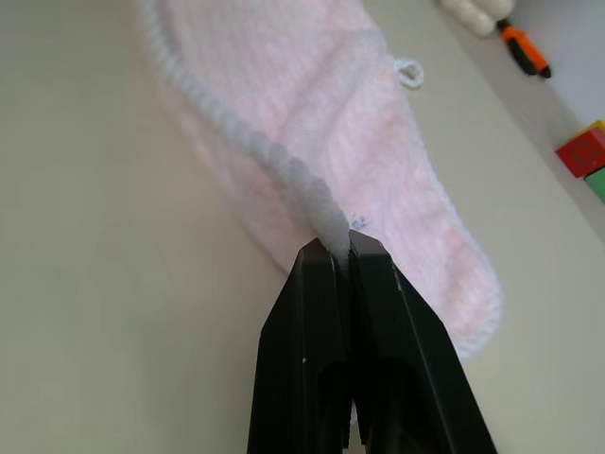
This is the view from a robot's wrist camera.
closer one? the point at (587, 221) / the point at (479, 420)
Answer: the point at (479, 420)
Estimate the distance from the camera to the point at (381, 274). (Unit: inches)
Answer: 2.7 in
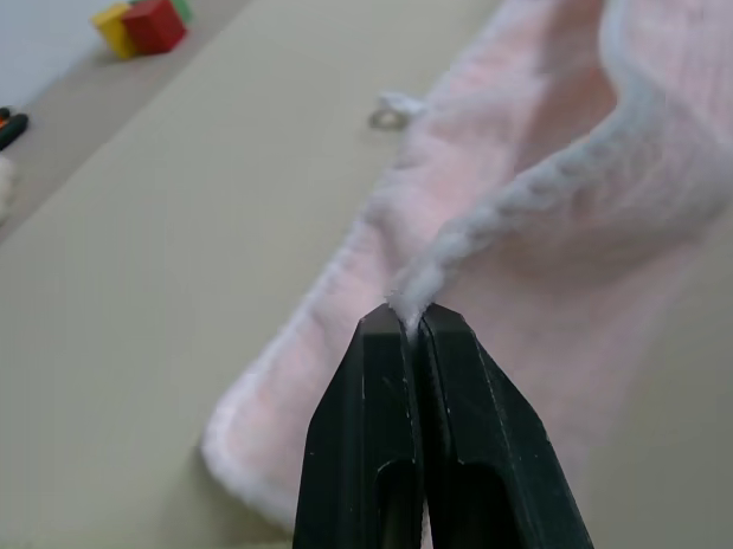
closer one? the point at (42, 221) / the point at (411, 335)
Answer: the point at (411, 335)
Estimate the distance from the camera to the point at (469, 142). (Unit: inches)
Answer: 9.2 in
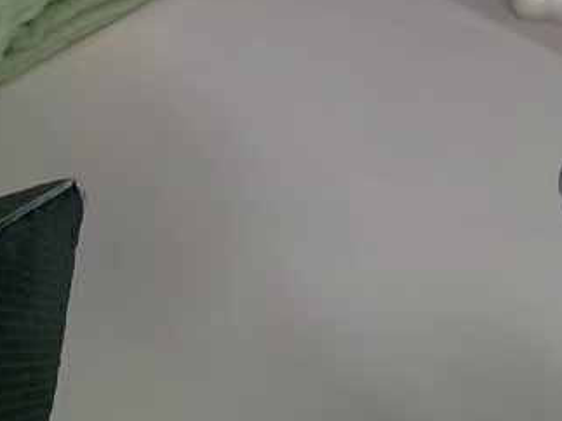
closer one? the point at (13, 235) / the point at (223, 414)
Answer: the point at (13, 235)
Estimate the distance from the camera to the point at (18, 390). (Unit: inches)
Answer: 2.9 in
